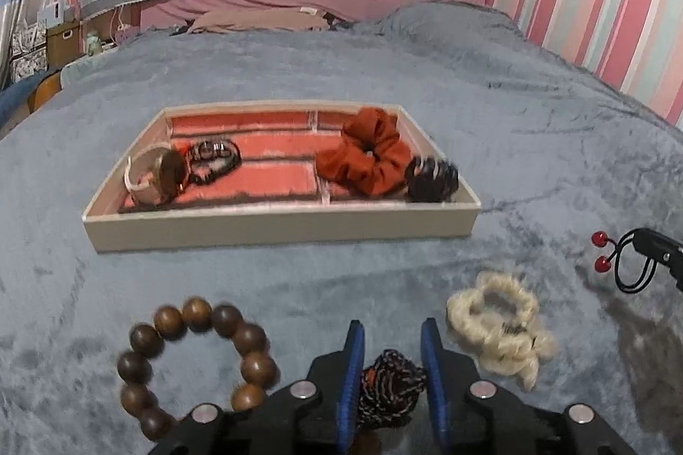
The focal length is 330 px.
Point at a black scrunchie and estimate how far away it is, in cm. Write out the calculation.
Location: (432, 180)
Edge pixels: (405, 179), (458, 179)
Size in the image = 458 - 405 = 53 px
Physical size: about 4.8 cm
Depth = focal length * physical size / size in the image = 330 * 4.8 / 53 = 29.9 cm
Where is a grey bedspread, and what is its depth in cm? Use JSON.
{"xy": [562, 158], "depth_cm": 48.3}
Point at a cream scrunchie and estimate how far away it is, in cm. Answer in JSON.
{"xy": [512, 345], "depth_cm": 18.1}
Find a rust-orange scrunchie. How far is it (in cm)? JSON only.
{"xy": [370, 132], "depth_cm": 30.5}
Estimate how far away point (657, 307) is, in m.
0.264
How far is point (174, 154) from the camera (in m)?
0.243
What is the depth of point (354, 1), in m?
1.398
